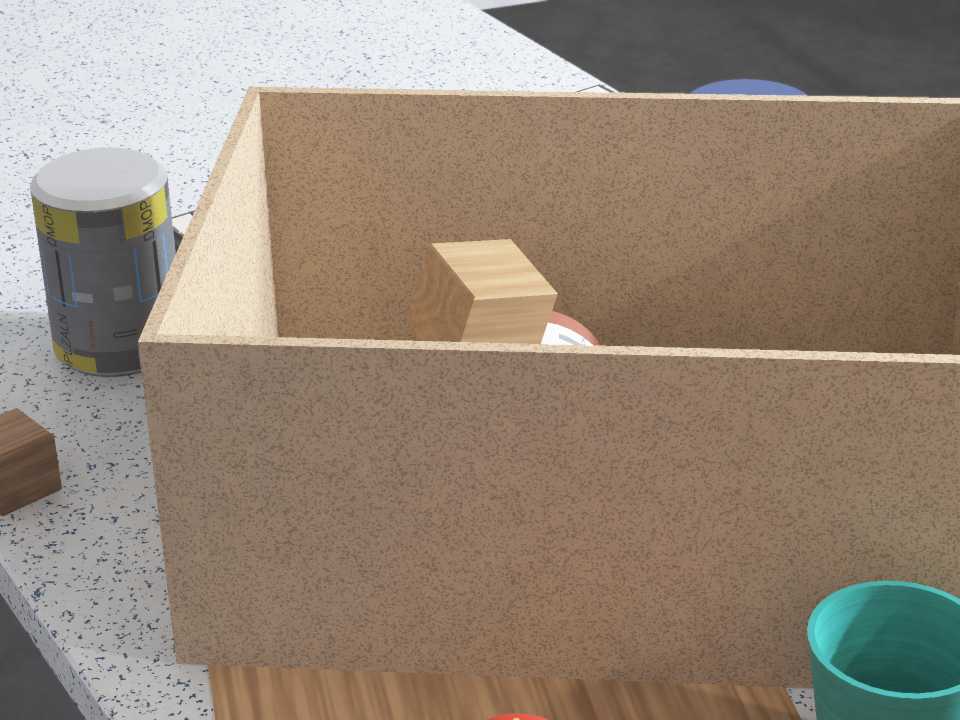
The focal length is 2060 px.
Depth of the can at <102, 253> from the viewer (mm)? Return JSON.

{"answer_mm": 1104}

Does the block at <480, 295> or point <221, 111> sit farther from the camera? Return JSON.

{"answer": "point <221, 111>"}

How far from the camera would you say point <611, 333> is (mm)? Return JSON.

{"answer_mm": 1120}

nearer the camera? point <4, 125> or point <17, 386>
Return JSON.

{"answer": "point <17, 386>"}

